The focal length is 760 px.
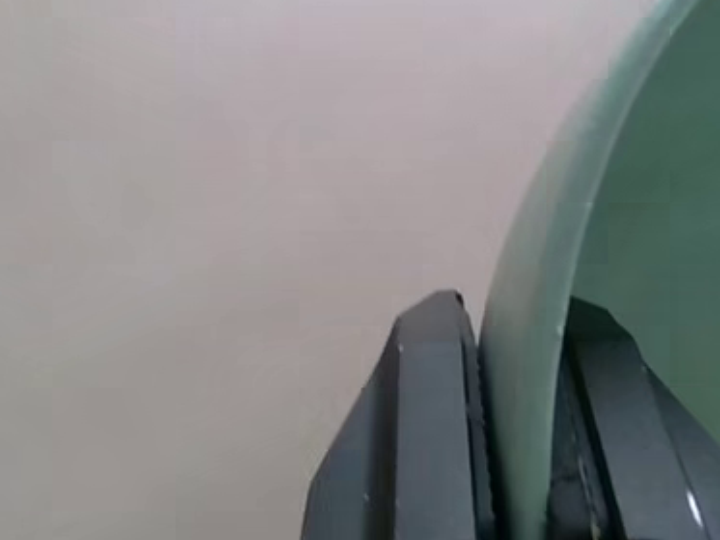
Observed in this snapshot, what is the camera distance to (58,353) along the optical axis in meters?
0.157

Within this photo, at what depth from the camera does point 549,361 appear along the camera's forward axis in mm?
67

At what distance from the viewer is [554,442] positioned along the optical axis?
0.066m

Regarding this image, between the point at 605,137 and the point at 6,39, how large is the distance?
15.1cm

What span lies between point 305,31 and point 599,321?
142mm

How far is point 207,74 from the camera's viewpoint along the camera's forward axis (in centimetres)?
18.3

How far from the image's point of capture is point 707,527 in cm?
5.8

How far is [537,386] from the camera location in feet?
0.219

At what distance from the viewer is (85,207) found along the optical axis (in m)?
0.167

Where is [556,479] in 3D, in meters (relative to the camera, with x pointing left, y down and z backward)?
(-0.017, 0.018, -0.065)

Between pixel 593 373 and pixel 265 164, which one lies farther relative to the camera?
pixel 265 164

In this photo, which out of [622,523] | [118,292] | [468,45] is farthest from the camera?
[468,45]

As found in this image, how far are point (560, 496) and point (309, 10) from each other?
0.161 meters

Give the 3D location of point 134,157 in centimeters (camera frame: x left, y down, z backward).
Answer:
(5.0, -2.5, -17.3)

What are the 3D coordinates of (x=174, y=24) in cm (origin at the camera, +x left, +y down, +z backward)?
(4.4, -5.9, -18.4)

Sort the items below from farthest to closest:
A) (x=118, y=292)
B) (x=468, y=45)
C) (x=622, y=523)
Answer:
(x=468, y=45) > (x=118, y=292) > (x=622, y=523)

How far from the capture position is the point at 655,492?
0.060 metres

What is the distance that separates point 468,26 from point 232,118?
0.075m

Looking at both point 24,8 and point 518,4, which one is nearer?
point 24,8

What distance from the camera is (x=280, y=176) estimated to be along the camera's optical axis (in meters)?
0.181

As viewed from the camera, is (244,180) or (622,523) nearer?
(622,523)

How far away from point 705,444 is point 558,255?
0.067ft

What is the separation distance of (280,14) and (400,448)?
0.153 m
